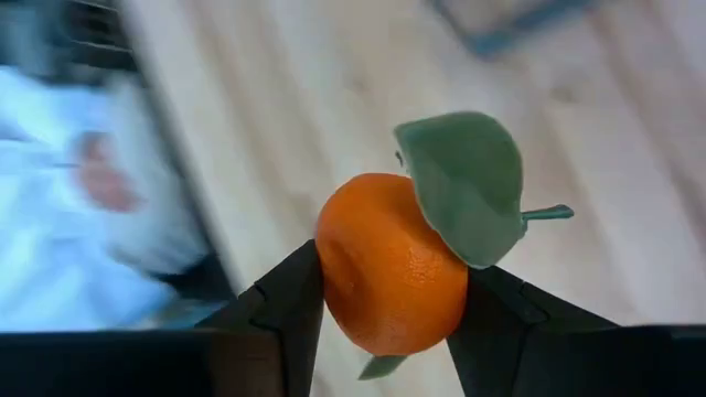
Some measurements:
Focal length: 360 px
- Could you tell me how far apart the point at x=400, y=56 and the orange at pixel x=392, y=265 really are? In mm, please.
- Looks like 175 millimeters.
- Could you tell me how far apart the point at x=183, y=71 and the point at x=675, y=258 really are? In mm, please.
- Looks like 360 millimeters.
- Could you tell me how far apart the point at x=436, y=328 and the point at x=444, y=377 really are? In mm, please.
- Looks like 190 millimeters.
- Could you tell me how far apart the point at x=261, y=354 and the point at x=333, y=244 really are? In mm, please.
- Looks like 40 millimeters.
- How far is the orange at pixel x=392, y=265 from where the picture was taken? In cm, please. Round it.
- About 8 centimeters from the camera.
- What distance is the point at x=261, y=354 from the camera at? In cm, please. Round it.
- The point at x=261, y=354 sits about 5 centimeters away.
